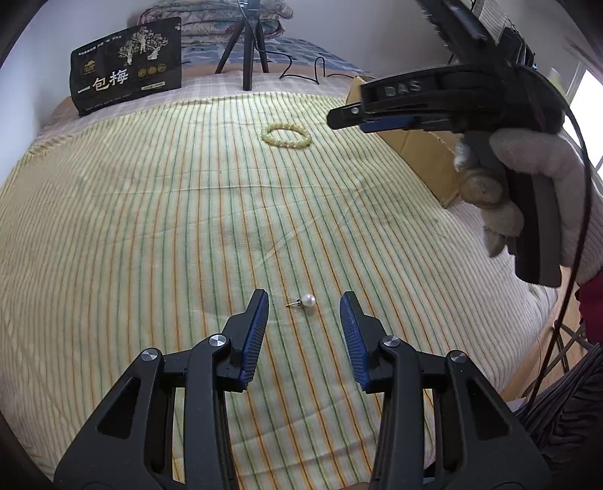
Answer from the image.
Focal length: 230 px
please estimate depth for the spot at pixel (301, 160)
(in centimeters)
23.7 cm
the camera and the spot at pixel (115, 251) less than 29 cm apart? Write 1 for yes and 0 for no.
1
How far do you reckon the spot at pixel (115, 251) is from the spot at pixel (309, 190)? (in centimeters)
17.8 cm
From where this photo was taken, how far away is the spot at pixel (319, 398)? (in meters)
0.116 m
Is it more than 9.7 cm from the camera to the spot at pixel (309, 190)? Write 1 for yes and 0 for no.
1
